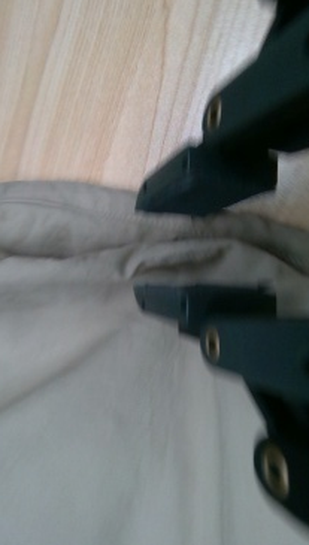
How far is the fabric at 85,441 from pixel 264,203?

4.7 in

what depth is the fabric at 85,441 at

5.5 in

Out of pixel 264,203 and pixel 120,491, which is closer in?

pixel 264,203

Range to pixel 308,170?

4.1 in

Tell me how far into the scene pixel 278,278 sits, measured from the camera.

3.5 in

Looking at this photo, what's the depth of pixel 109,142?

5.5 in

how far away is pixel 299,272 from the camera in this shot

3.4 in

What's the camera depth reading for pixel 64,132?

6.0 in

